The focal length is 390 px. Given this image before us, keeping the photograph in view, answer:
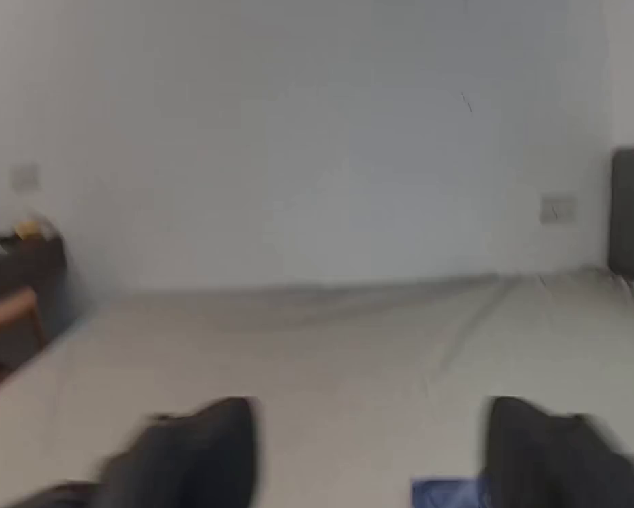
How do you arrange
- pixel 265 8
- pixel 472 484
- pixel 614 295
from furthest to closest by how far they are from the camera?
pixel 265 8
pixel 614 295
pixel 472 484

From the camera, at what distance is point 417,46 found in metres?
1.194

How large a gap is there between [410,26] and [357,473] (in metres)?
1.335

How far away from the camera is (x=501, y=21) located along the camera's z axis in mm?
1148

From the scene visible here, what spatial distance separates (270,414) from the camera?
2.285 ft

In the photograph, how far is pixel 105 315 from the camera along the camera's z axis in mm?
1212

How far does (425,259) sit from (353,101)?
2.039 ft

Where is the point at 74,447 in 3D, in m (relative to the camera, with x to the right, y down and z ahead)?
(-0.456, 0.355, 0.573)

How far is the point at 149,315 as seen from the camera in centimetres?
119.3

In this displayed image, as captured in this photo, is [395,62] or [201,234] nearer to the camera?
[395,62]

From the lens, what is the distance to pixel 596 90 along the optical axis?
3.873 feet

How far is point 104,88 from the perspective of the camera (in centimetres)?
126.2

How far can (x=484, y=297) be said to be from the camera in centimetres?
116.9

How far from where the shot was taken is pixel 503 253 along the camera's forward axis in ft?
4.442

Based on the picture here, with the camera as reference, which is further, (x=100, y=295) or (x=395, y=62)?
(x=100, y=295)

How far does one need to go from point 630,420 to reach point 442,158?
103.2 cm

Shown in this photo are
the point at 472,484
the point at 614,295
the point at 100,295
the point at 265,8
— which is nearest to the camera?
the point at 472,484

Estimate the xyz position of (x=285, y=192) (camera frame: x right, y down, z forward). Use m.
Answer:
(-0.111, -0.212, 1.333)

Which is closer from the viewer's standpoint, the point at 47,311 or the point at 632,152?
the point at 632,152

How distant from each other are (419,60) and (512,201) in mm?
625

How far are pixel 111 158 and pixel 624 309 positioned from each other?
1850 mm

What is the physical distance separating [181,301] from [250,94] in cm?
75.6

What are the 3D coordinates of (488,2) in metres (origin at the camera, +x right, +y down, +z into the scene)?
(0.611, -0.940, 1.132)
